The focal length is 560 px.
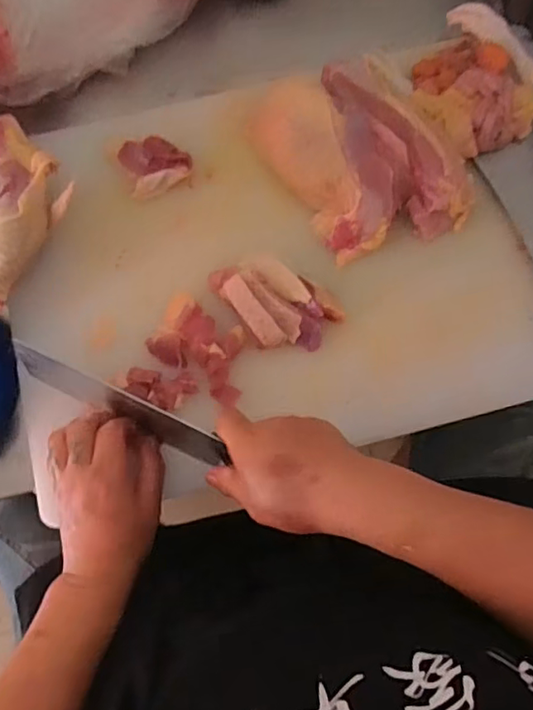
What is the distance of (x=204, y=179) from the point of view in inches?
22.73

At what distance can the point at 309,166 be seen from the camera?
543mm

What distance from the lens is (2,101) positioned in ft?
1.926

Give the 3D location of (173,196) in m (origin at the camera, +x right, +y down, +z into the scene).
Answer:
(-0.095, -0.162, 0.569)

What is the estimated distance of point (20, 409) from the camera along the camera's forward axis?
52.0cm

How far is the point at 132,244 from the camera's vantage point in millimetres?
553

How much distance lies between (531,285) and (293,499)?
1.088 feet

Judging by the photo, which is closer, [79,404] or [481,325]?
[79,404]

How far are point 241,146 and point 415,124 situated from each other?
0.567ft

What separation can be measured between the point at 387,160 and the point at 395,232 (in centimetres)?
6.8

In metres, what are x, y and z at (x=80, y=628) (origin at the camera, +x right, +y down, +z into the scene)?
(-0.131, 0.193, 0.394)

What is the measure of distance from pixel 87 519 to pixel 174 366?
15.3 centimetres

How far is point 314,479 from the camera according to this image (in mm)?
381

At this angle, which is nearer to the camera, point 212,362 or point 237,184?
point 212,362

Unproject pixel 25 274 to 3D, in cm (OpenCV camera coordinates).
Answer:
(-22.4, -7.5, 51.7)

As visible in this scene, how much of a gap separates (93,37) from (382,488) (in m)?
0.552

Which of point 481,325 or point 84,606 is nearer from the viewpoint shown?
point 84,606

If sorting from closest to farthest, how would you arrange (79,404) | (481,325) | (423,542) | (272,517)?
(423,542) < (272,517) < (79,404) < (481,325)

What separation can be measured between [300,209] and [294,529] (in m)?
0.318

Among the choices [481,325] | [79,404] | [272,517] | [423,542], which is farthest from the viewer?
[481,325]

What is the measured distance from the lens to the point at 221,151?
0.579 meters

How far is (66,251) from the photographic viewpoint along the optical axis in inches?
21.10

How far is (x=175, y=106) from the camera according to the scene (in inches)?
23.54
